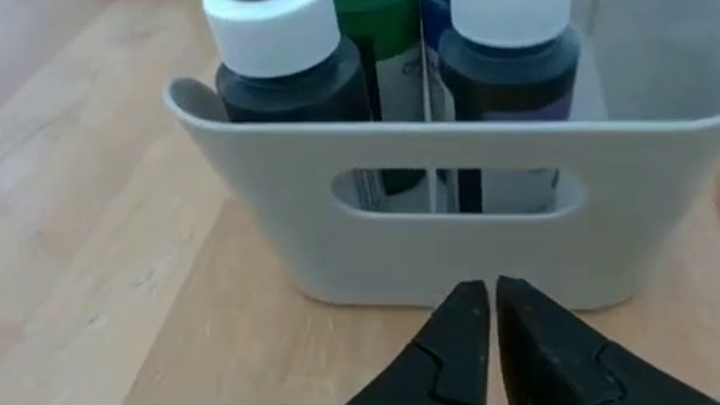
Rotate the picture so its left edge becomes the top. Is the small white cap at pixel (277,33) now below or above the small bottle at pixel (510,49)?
above
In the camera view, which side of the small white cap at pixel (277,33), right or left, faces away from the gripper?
left
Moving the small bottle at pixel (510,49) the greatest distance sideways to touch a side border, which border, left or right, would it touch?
left
